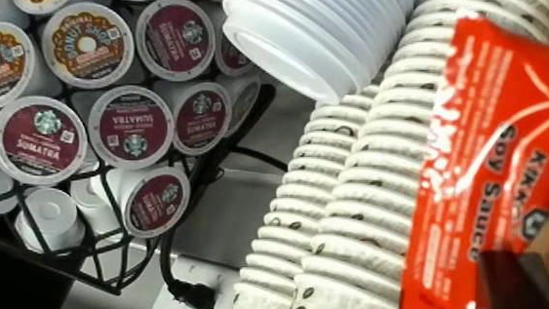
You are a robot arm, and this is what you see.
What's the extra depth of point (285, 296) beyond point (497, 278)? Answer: 24.4 cm
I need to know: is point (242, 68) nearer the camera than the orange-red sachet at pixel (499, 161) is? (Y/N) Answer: N
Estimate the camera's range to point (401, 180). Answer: 33.4 cm
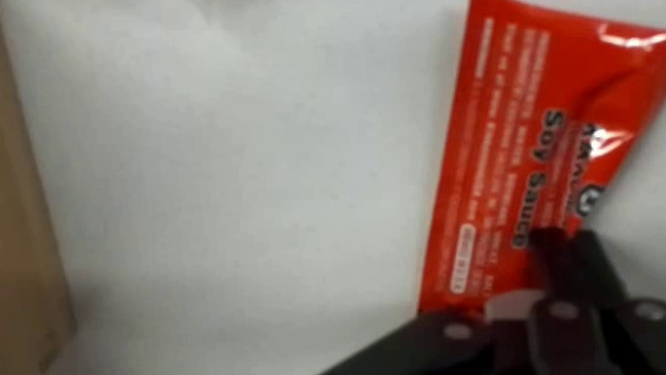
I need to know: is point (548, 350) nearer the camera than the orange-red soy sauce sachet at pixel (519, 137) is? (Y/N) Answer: Y
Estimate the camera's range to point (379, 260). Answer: 17.4 cm
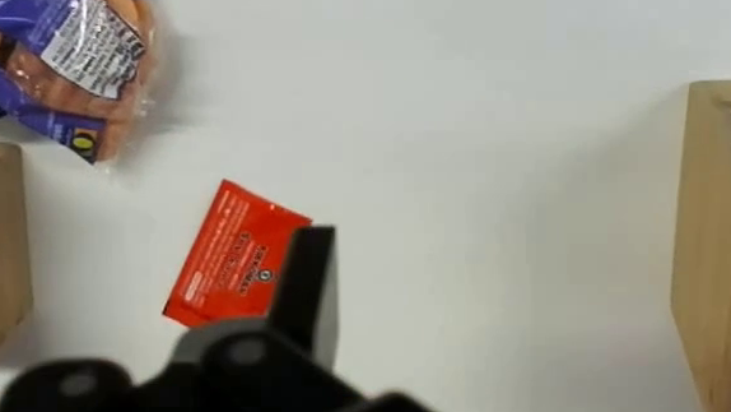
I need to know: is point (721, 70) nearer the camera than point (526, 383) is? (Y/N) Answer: Y
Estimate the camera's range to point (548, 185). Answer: 42.0 cm
